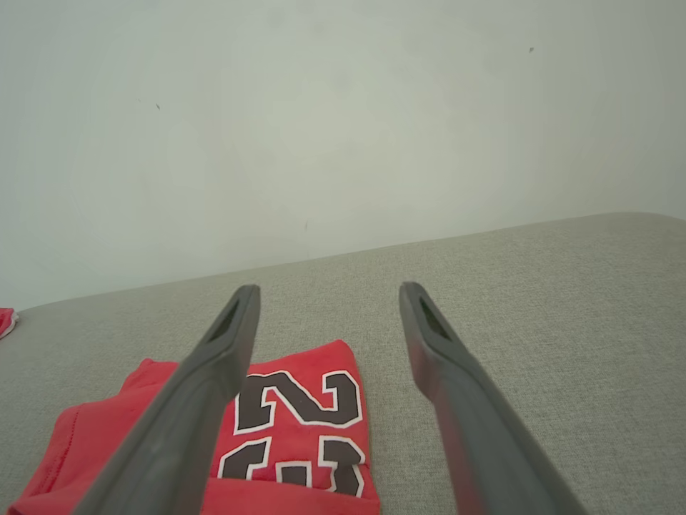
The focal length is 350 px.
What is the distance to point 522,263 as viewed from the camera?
1.166 feet

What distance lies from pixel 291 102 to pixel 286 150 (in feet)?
0.23

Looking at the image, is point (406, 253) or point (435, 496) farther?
point (406, 253)

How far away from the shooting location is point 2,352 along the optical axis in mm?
418

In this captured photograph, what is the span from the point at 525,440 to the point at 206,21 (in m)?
0.64

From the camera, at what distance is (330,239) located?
0.64 meters

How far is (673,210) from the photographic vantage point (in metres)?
0.56

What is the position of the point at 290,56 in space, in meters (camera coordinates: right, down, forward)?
(-0.077, -0.295, 0.531)

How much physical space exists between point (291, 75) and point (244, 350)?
0.54 metres

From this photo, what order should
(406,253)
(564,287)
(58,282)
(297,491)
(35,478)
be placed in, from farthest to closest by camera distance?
1. (58,282)
2. (406,253)
3. (564,287)
4. (35,478)
5. (297,491)

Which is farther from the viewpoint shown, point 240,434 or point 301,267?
point 301,267

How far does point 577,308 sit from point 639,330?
4.3cm

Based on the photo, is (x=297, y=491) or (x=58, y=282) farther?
(x=58, y=282)

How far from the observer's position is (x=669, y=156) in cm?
53.0

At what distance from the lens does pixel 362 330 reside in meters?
0.30

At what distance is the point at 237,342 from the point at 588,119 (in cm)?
62.9

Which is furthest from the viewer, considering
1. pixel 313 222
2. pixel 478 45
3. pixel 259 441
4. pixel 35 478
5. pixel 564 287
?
pixel 313 222

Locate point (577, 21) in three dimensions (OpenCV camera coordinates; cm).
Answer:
(31.6, -32.0, 48.1)

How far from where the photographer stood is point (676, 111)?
507 millimetres

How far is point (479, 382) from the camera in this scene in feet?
0.24

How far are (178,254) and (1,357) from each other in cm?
31.9

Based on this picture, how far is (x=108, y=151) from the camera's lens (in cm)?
61.2

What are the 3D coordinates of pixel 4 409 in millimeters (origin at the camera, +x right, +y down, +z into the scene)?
(-318, 142, 304)
